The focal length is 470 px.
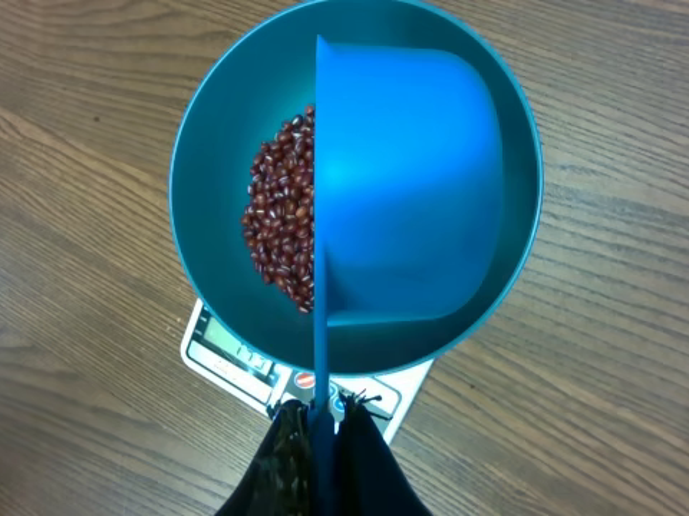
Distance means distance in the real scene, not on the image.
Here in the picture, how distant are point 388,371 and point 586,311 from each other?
0.146 m

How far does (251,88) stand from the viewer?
23.7 cm

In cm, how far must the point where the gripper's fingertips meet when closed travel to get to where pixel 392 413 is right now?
19.5

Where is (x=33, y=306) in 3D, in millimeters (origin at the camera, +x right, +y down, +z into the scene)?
(-249, 39, 367)

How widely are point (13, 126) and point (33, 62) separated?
55 millimetres

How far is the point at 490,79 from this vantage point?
191 mm

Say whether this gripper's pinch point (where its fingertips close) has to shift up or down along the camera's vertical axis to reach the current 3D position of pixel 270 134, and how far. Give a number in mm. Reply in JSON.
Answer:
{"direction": "up", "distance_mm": 106}

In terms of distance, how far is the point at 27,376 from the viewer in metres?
0.369

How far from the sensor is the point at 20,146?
37.1 centimetres

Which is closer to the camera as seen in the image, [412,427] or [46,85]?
[412,427]

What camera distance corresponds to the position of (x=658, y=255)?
0.263m

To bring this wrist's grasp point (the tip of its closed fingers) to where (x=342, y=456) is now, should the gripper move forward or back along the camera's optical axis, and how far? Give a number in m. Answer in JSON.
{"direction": "back", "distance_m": 0.022}

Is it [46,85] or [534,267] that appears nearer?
[534,267]

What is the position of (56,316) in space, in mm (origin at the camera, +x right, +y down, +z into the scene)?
(-227, 46, 362)

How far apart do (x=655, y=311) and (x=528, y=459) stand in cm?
11.2

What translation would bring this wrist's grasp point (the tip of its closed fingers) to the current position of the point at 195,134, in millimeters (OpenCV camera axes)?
(-72, -96, 133)

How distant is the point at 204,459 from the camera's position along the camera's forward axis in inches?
13.05

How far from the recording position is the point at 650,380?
0.263 m

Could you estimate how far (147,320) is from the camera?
1.123 ft

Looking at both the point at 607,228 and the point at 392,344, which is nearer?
the point at 392,344

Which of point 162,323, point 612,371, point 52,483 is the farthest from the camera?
point 52,483

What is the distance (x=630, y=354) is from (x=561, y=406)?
0.049 metres

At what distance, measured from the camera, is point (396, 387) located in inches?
10.90

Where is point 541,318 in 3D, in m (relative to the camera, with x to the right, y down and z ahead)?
(0.117, 0.036, 0.277)

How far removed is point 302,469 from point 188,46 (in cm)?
34.4

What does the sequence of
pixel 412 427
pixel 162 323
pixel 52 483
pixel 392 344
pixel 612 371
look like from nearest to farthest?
pixel 392 344
pixel 612 371
pixel 412 427
pixel 162 323
pixel 52 483

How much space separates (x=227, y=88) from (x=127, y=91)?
166mm
